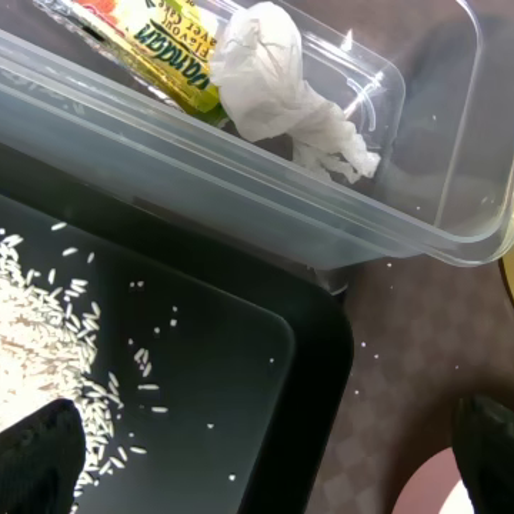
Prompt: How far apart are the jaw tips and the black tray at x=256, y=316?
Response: approx 120 mm

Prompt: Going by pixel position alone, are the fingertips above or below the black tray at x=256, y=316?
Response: below

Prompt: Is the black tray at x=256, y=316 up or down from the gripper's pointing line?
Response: down

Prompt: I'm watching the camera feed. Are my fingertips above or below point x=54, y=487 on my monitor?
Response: above

